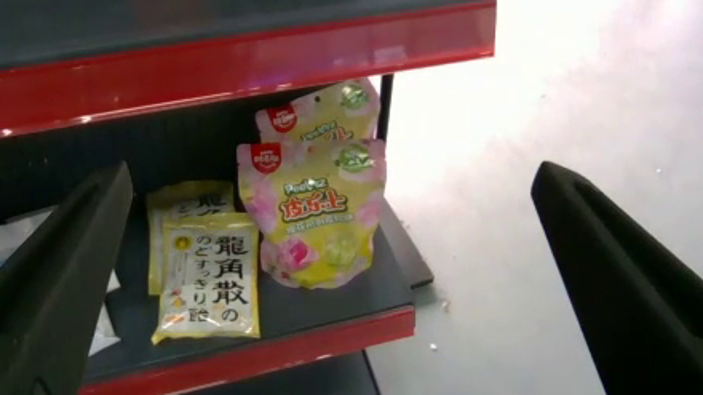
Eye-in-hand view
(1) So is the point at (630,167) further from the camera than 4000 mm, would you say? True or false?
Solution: false
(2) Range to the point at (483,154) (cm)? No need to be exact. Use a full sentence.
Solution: The point at (483,154) sits 178 cm from the camera.
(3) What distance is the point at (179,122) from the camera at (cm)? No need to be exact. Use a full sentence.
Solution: The z-distance from the camera to the point at (179,122) is 74 cm.
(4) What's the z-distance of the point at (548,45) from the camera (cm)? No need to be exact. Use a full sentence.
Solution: The estimated depth of the point at (548,45) from the camera is 221 cm.
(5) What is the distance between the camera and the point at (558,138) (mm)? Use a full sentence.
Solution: The estimated depth of the point at (558,138) from the camera is 1857 mm.
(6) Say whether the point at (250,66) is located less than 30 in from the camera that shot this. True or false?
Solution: true
